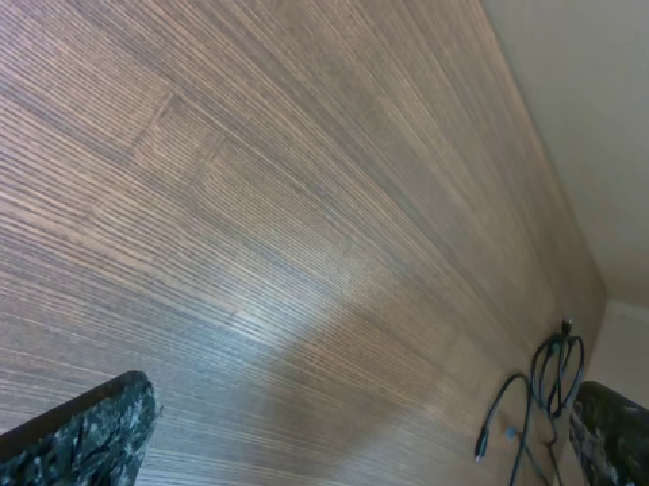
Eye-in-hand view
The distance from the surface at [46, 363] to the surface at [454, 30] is 411mm.
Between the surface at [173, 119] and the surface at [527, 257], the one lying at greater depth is the surface at [527, 257].
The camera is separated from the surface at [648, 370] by 798mm.
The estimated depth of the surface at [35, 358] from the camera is 224mm.
